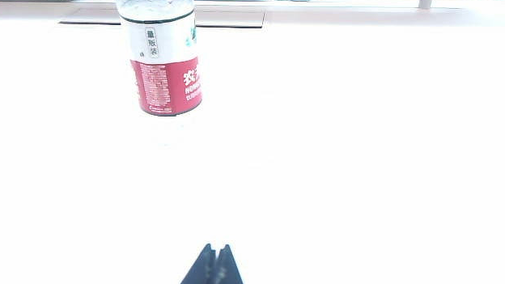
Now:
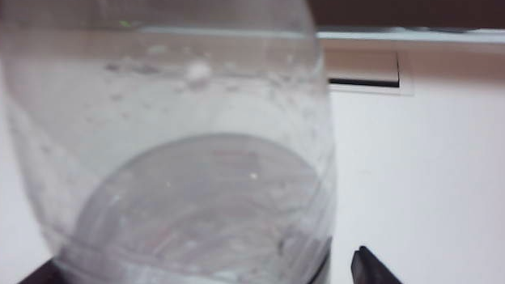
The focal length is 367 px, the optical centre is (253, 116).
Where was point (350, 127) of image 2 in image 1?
[229, 45]
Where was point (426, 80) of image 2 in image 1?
[278, 24]
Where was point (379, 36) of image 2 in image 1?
[256, 3]
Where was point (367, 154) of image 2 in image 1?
[236, 55]
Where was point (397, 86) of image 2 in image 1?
[261, 27]
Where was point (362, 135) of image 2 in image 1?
[235, 48]
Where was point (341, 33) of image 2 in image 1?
[232, 1]
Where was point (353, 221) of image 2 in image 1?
[224, 77]
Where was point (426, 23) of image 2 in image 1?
out of view
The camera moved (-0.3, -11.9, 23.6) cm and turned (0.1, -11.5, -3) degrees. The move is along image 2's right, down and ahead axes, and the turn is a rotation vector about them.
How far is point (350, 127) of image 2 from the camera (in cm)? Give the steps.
In image 1: (229, 45)
Lens distortion: small
With the camera's turn undone = (229, 45) rotated by (-0.1, 11.5, 3) degrees = (307, 46)
Disparity in y = 46 - 127 = -81 px
Pixels from centre = 46 - 116 = -70 px
Depth = (focal length × move down - pixels from centre × move ahead) / disparity = (367 × (-11.9) - (-70) × 23.6) / (-81) = (-4367.3 - (-1652)) / (-81) = -2715.3 / (-81) = 33.5 cm
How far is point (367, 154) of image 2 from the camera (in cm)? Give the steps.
In image 1: (236, 55)
Lens distortion: small
With the camera's turn undone = (236, 55) rotated by (-0.1, 11.5, 3) degrees = (313, 56)
Disparity in y = 56 - 154 = -98 px
Pixels from centre = 56 - 116 = -60 px
Depth = (focal length × move down - pixels from centre × move ahead) / disparity = (367 × (-11.9) - (-60) × 23.6) / (-98) = (-4367.3 - (-1416)) / (-98) = -2951.3 / (-98) = 30.1 cm
